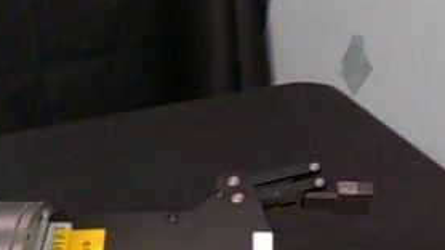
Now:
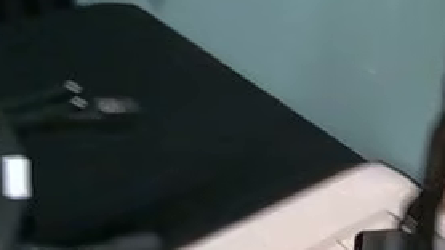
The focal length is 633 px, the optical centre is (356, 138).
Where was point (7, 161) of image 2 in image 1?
[255, 235]
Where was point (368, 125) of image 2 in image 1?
out of view
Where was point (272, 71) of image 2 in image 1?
out of view
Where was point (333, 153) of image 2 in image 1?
out of view
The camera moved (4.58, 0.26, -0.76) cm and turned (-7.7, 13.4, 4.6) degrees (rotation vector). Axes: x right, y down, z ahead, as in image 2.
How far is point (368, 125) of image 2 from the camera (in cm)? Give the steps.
Match in image 1: out of view, so can't triangulate
Depth by eye: about 52.4 cm
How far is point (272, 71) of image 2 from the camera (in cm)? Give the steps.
Match in image 1: out of view, so can't triangulate
Depth by eye: about 59.8 cm
